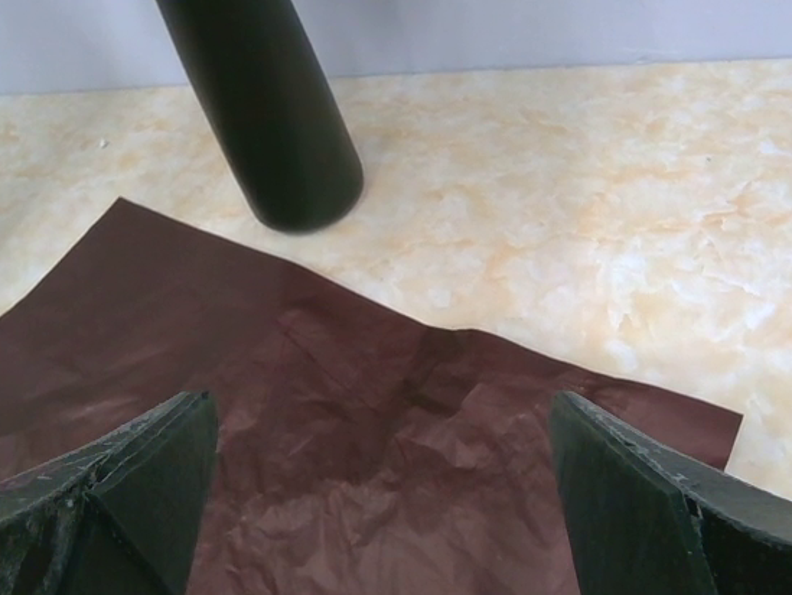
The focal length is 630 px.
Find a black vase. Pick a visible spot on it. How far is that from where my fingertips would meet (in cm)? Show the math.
Where the fingertips would meet: at (377, 405), depth ≈ 14.9 cm
Black vase: at (247, 55), depth ≈ 40.0 cm
Ahead = object depth - fingertip depth = 40.0 - 14.9 = 25.1 cm
Right of the fingertips ≈ -9.1 cm
Down from the fingertips ≈ -19.0 cm
Total distance = sqrt(ahead^2 + right^2 + down^2) = sqrt(25.1^2 + (-9.1)^2 + (-19.0)^2) = 32.8 cm
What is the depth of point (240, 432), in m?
0.419
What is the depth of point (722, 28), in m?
0.499
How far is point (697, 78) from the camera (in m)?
0.513
